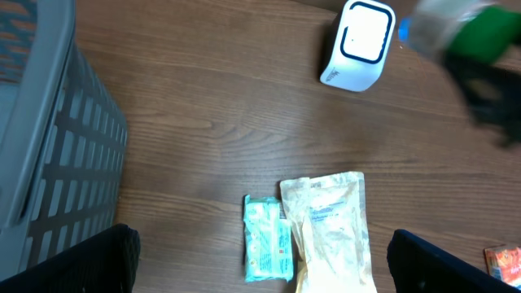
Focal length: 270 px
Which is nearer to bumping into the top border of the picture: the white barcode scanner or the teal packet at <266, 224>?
the white barcode scanner
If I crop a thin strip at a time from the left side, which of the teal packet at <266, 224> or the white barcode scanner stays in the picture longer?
the white barcode scanner
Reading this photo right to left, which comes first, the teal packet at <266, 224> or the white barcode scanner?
the white barcode scanner
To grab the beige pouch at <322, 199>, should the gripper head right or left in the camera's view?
right
